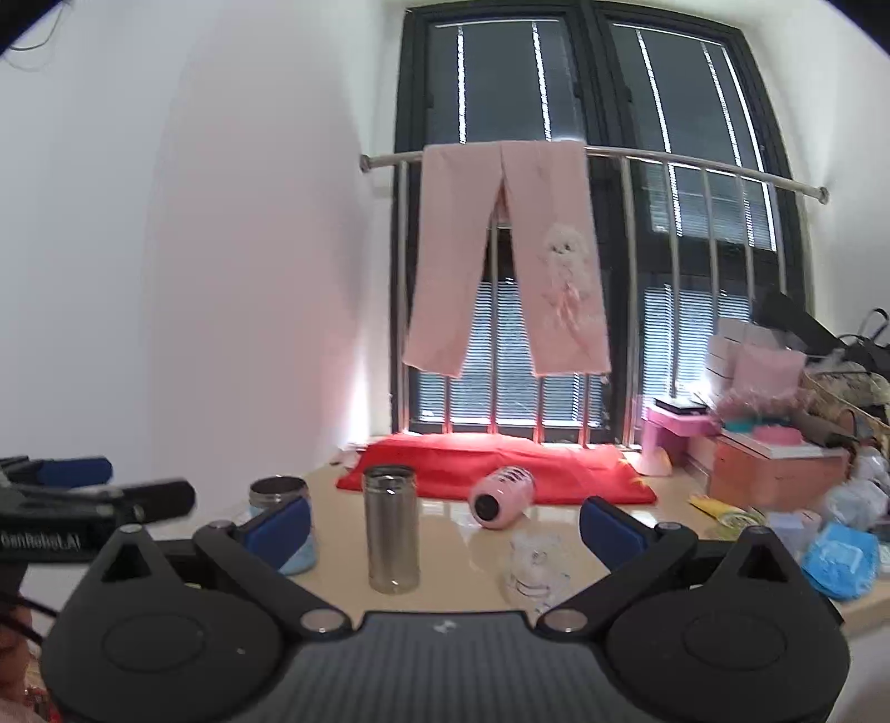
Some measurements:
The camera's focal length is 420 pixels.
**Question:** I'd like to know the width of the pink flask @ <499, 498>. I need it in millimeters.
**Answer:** 84

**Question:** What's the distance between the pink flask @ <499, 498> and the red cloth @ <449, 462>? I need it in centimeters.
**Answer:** 30.3

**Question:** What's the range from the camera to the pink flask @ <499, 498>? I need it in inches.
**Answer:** 24.1

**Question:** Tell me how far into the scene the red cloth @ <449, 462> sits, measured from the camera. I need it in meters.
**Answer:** 0.905

